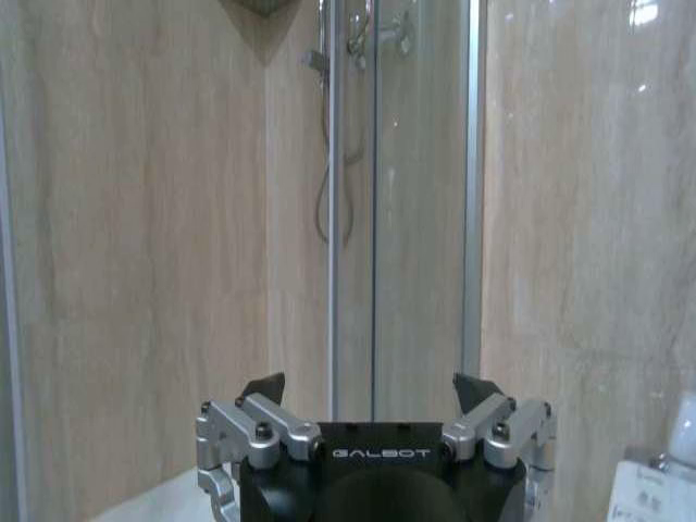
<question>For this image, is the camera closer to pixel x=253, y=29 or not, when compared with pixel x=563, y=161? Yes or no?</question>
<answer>no</answer>
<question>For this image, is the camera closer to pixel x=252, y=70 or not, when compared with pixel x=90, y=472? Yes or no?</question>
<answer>no</answer>
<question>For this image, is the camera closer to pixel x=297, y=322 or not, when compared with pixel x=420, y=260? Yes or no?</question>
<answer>no</answer>
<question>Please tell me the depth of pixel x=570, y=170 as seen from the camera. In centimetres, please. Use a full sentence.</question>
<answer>From the look of it, pixel x=570, y=170 is 73.9 cm from the camera.</answer>
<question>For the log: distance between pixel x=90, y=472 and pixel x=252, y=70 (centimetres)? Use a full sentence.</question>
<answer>The distance from pixel x=90, y=472 to pixel x=252, y=70 is 112.9 cm.</answer>
